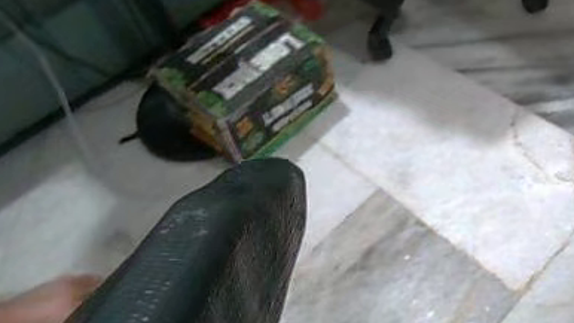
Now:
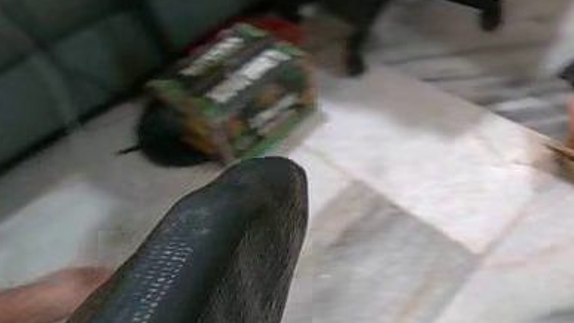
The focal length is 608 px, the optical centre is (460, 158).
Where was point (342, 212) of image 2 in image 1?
[363, 228]
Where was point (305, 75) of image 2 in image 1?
[323, 64]
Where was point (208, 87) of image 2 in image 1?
[215, 78]
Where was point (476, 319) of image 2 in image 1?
out of view
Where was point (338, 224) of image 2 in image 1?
[358, 242]
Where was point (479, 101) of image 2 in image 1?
[519, 100]
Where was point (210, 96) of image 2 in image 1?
[216, 89]
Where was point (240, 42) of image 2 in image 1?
[250, 23]
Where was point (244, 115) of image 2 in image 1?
[254, 111]
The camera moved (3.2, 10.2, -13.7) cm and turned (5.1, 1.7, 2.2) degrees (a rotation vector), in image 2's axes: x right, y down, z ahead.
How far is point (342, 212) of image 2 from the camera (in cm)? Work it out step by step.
Match in image 1: (363, 228)
Lens distortion: small
Without the rotation = (363, 228) rotated by (-5.1, -1.7, -2.2) degrees = (347, 288)
Shift in y = 288 - 212 = 76 px
Pixels from centre = 288 - 158 = 130 px
Depth = (focal length * move down - pixels from centre * move ahead) / shift = (608 * 10.2 - 130 * (-13.7)) / 76 = (6201.6 - (-1781)) / 76 = 7982.6 / 76 = 105.0 cm
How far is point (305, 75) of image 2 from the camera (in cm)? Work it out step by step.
Match in image 1: (323, 64)
Lens distortion: small
Without the rotation = (323, 64) rotated by (-5.1, -1.7, -2.2) degrees = (303, 124)
Shift in y = 124 - 75 = 49 px
Pixels from centre = 124 - 158 = -34 px
Depth = (focal length * move down - pixels from centre * move ahead) / shift = (608 * 10.2 - (-34) * (-13.7)) / 49 = (6201.6 - 465.8) / 49 = 5735.8 / 49 = 117.1 cm
